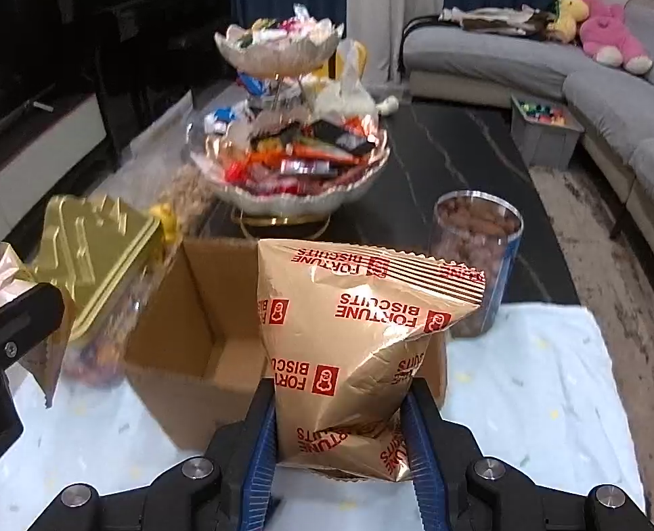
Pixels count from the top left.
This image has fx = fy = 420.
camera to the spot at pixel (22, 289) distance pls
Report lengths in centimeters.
14 cm, roughly.
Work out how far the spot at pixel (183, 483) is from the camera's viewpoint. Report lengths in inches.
3 in.
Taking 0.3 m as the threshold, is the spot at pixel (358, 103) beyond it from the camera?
yes
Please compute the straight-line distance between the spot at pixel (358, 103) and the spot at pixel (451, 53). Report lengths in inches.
Best guess: 45 in.
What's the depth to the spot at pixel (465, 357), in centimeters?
44 cm from the camera.
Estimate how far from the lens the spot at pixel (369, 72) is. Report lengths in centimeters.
The camera is 236 cm from the spot at pixel (369, 72).
